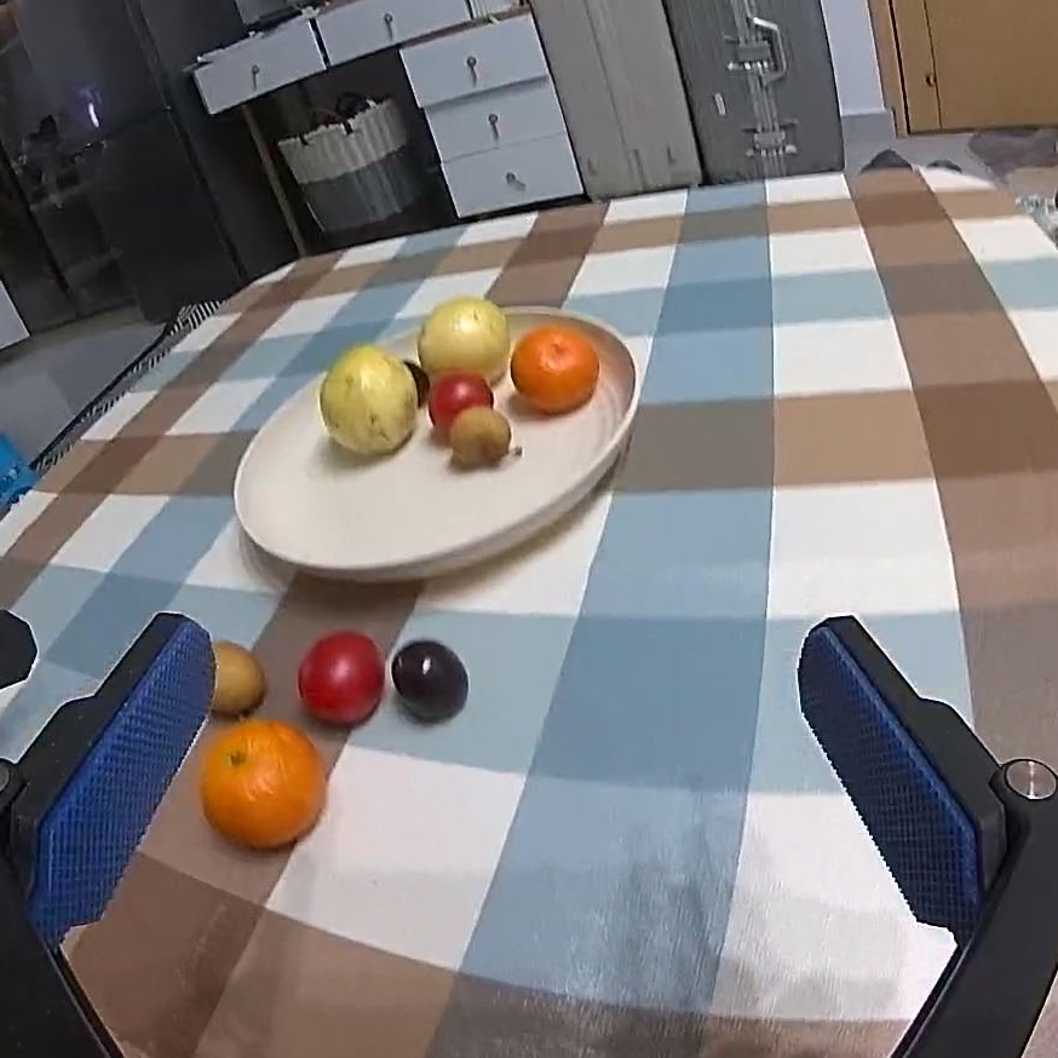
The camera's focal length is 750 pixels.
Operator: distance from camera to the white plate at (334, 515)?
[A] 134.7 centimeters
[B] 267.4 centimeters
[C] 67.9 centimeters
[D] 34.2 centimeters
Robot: [D] 34.2 centimeters
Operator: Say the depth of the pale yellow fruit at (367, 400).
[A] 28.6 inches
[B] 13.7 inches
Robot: [B] 13.7 inches
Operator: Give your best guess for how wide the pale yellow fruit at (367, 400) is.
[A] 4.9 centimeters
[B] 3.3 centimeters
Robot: [A] 4.9 centimeters
